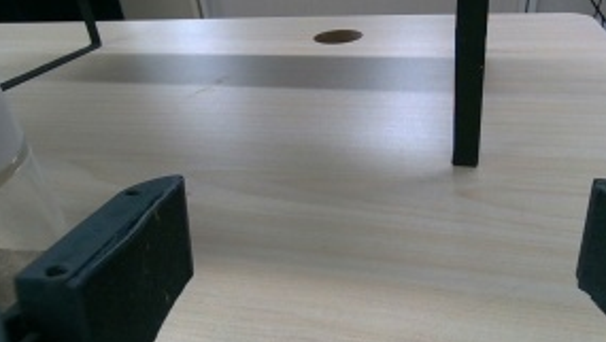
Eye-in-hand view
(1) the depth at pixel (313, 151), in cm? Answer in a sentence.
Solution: Pixel (313, 151) lies at roughly 25.6 cm from the camera.
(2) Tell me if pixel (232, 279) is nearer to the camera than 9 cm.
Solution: Nope.
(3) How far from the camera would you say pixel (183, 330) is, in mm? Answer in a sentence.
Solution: Pixel (183, 330) is at a depth of 159 mm.
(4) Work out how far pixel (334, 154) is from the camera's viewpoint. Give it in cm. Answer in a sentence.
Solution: Along the camera's viewing axis, pixel (334, 154) is 25.0 cm out.
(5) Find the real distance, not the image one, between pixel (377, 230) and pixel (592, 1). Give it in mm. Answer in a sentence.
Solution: The distance from pixel (377, 230) to pixel (592, 1) is 1455 mm.
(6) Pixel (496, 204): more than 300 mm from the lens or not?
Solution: Nope.
